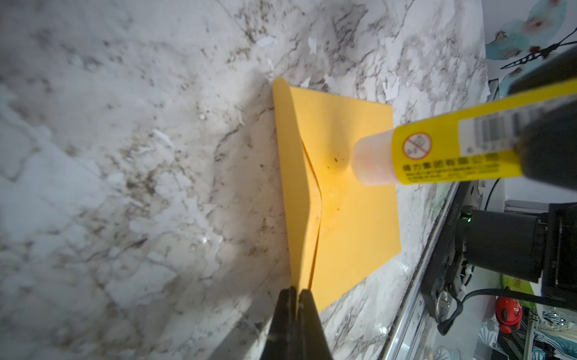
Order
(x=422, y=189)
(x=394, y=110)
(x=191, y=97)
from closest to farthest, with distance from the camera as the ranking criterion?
(x=191, y=97), (x=394, y=110), (x=422, y=189)

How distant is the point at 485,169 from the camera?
0.225ft

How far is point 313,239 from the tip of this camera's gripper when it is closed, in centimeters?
2.7

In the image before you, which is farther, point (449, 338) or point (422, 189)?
point (449, 338)

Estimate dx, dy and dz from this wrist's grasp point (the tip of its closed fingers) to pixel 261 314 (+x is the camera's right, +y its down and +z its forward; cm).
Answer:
(-1.4, 0.8, 0.2)

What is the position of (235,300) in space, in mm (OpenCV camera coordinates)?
(-24, 48, 88)

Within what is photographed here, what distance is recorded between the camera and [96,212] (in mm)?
60

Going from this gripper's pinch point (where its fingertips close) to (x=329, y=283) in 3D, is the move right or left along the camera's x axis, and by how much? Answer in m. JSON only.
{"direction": "right", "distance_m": 0.022}

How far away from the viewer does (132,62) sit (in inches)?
2.51

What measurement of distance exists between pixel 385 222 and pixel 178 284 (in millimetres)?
134

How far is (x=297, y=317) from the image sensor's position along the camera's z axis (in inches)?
2.99

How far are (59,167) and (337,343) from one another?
0.161m

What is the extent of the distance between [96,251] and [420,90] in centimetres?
24.7

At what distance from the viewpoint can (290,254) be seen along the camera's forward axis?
10.1cm

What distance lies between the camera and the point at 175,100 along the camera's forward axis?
0.071 meters

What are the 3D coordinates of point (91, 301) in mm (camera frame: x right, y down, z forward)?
(-60, 33, 61)

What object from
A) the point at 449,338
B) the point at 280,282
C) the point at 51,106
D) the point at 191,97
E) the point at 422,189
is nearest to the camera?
the point at 51,106

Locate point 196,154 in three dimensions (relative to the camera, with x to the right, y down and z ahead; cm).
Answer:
(-3.6, -1.0, 7.6)

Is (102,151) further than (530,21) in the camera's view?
No

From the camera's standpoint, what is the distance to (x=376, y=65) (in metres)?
0.146

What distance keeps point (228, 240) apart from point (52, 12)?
0.266 ft

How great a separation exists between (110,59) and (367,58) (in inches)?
5.50

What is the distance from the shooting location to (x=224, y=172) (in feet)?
0.272

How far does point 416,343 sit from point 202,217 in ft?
0.824

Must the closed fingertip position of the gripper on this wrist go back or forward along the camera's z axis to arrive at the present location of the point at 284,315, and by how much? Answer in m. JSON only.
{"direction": "back", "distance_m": 0.021}

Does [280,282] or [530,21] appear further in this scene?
[530,21]

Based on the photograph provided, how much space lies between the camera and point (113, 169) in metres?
0.062
